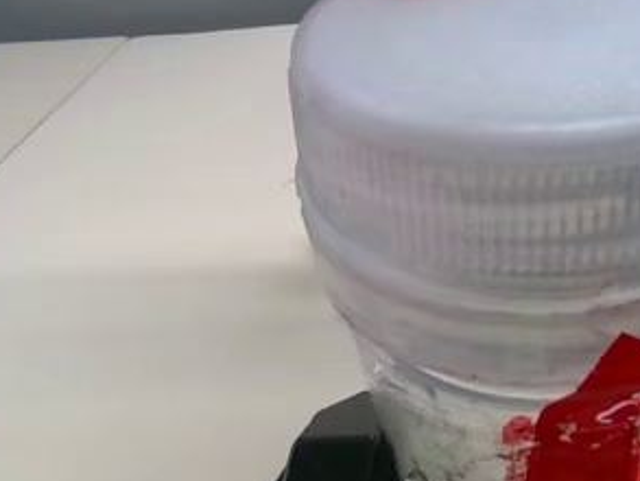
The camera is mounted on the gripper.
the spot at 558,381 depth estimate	59 millimeters
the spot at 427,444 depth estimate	69 millimeters
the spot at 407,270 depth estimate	59 millimeters
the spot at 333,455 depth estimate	73 millimeters
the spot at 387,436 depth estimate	75 millimeters
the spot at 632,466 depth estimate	63 millimeters
